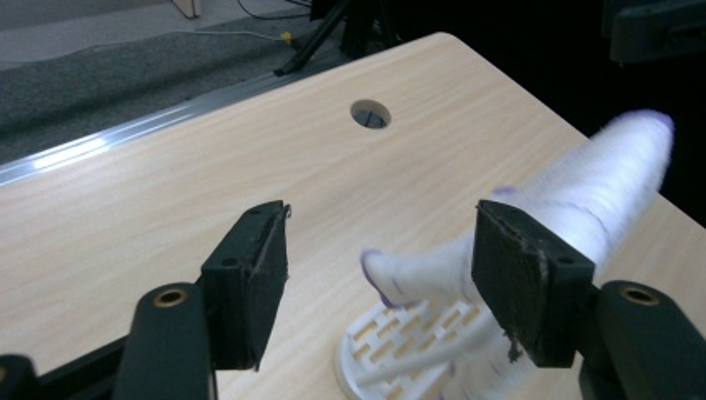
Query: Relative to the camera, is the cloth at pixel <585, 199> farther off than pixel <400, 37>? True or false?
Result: False
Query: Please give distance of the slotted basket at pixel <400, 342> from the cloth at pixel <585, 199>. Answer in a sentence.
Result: From the slotted basket at pixel <400, 342> to the cloth at pixel <585, 199> it is 18.7 cm.
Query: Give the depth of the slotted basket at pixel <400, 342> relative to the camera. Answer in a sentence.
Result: The slotted basket at pixel <400, 342> sits 27.1 cm from the camera.
